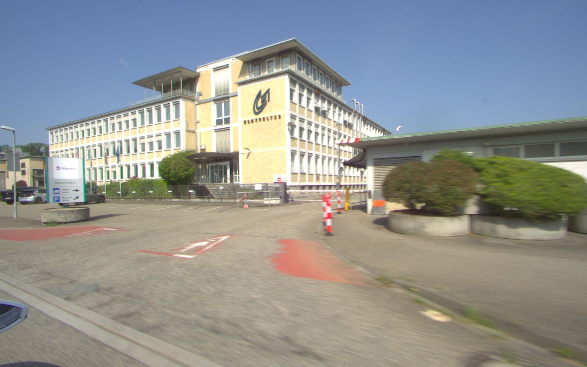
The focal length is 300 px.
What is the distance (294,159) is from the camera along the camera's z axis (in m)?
30.2

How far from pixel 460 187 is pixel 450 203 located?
715 mm

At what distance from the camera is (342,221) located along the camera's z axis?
1150cm

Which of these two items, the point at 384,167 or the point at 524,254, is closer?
the point at 524,254

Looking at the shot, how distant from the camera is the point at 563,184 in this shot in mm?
7052

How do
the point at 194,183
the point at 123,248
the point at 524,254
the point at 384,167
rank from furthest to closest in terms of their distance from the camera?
1. the point at 194,183
2. the point at 384,167
3. the point at 123,248
4. the point at 524,254

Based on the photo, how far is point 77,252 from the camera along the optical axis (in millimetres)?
7167

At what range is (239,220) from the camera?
515 inches

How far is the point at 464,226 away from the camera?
8.00 meters

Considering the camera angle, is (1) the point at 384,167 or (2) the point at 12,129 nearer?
(1) the point at 384,167

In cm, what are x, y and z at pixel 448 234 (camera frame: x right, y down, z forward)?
(403, 113, 783)

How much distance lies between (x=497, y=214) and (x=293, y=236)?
5.49 m

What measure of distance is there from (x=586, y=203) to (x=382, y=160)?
24.4ft

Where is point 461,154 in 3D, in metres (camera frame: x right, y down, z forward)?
(5.37, -1.06, 9.60)

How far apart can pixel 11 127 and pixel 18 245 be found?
36.1 feet

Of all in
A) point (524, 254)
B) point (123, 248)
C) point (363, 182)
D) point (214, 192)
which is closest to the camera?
point (524, 254)

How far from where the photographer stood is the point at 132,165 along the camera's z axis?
133 feet

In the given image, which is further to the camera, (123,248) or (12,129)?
(12,129)

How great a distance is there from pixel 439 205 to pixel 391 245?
182 centimetres

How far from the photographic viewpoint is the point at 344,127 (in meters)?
40.8

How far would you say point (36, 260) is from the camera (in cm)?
651

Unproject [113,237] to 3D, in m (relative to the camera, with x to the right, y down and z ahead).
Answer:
(-5.52, 1.42, 9.17)

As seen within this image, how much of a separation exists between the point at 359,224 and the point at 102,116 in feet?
154
